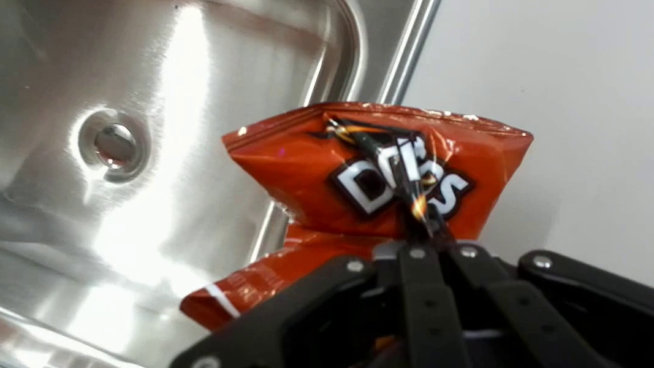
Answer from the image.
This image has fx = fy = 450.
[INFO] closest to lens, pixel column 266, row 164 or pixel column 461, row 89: pixel column 266, row 164
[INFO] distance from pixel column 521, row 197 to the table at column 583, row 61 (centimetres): 8.4
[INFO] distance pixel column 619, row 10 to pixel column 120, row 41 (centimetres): 38.0
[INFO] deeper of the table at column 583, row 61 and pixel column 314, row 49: pixel column 314, row 49
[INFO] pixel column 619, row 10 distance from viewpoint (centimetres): 24.2
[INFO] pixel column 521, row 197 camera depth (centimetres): 26.9
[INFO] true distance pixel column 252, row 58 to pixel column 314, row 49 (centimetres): 5.6
